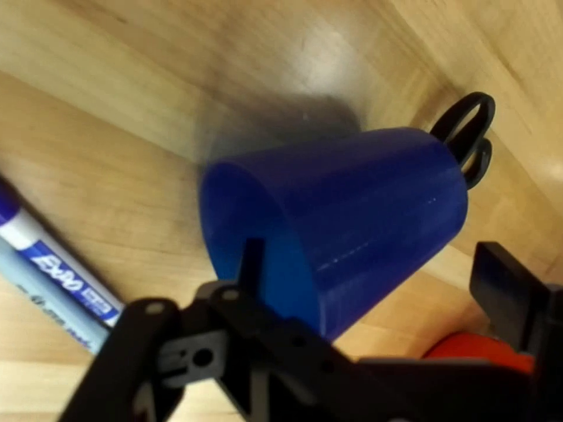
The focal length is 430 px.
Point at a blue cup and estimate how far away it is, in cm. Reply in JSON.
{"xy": [375, 200], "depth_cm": 15.3}
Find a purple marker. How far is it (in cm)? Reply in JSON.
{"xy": [65, 272], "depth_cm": 15.8}
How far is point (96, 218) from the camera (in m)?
0.164
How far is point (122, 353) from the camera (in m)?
0.092
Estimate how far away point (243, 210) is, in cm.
15.9
